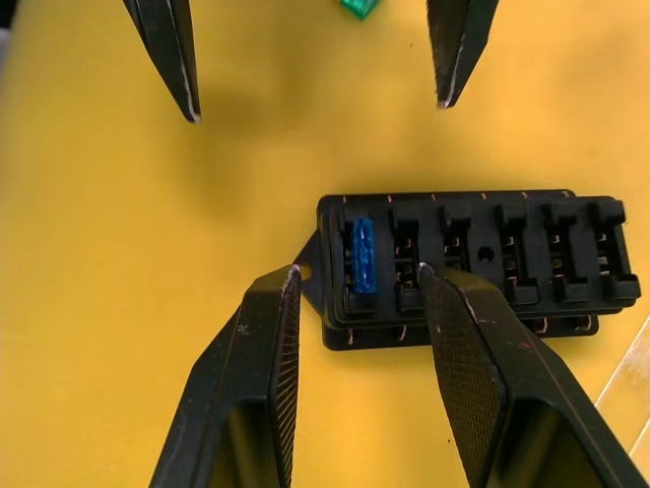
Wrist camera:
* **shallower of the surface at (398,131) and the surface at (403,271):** the surface at (403,271)
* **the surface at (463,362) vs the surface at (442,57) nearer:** the surface at (463,362)
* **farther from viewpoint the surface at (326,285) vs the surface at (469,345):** the surface at (326,285)
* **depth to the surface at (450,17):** 10.5cm
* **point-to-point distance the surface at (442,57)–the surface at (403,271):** 6.2cm
